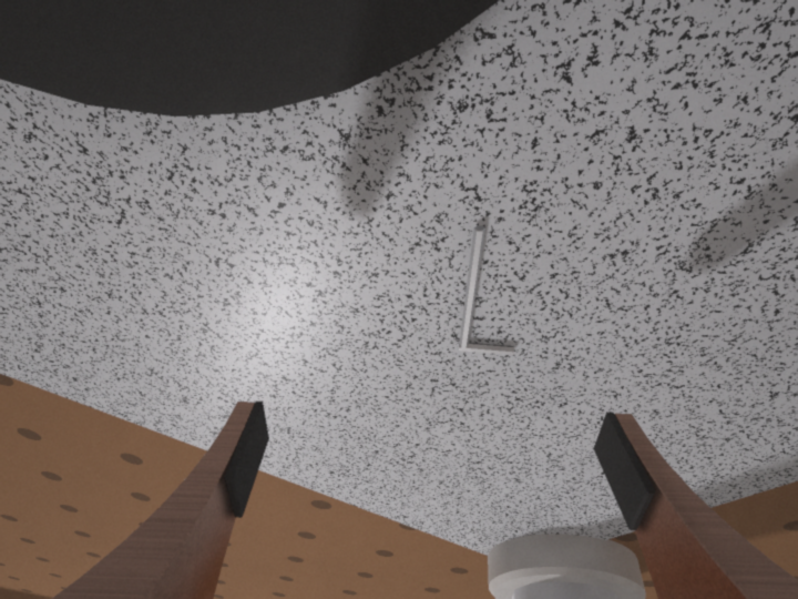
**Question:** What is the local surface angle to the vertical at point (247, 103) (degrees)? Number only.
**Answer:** 90

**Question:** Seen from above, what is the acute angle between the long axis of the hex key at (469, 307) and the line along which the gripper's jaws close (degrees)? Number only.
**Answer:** 89

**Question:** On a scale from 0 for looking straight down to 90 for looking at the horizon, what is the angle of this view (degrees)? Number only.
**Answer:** 43

